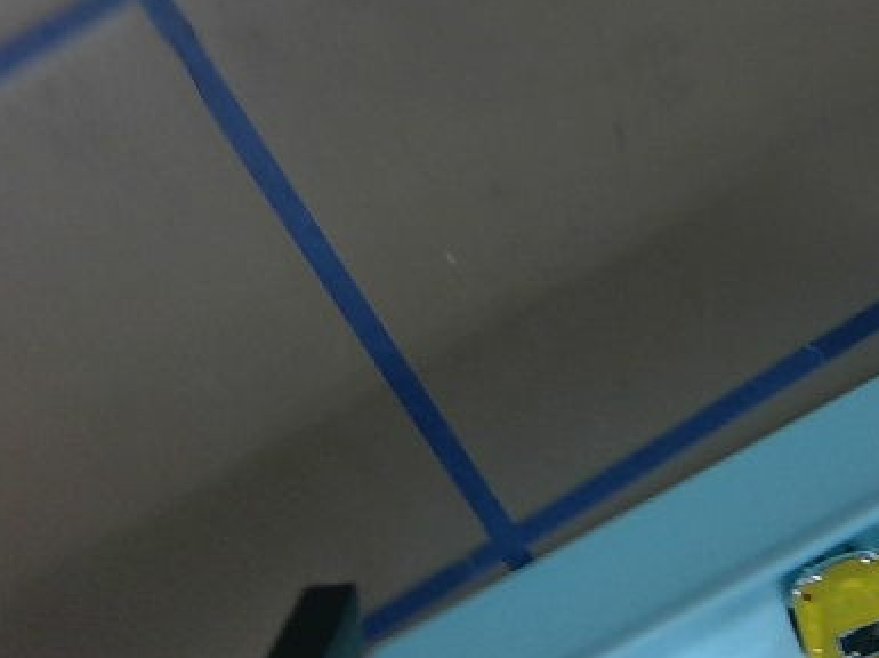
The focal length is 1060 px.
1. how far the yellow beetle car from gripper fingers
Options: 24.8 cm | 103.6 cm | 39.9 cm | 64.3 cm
24.8 cm
